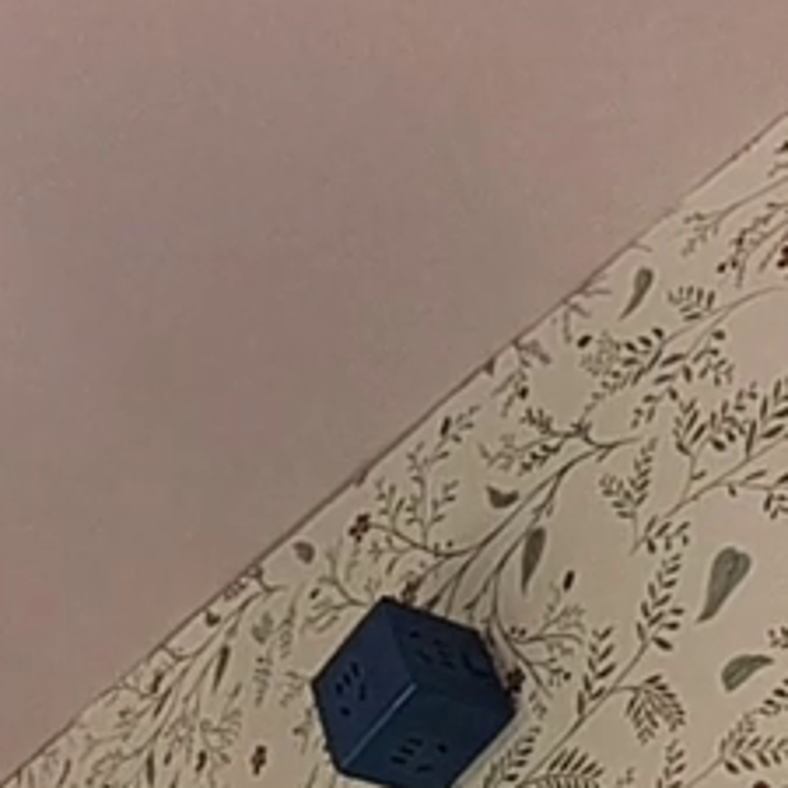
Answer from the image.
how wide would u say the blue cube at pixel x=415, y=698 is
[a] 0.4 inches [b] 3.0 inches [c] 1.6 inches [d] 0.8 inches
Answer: [b] 3.0 inches
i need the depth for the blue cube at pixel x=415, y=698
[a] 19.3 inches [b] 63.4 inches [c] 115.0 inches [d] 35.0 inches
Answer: [a] 19.3 inches
